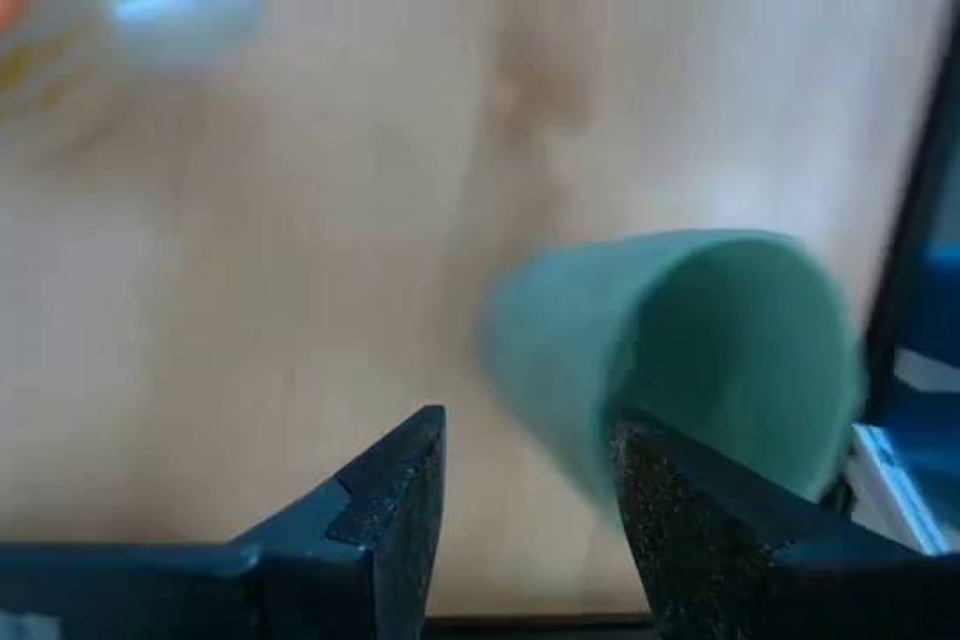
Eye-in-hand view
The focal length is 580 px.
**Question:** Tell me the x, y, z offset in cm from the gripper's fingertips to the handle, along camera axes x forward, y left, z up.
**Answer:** (6.1, 9.9, 10.7)

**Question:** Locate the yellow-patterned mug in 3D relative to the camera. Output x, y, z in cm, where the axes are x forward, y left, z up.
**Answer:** (15.8, 12.8, 7.3)

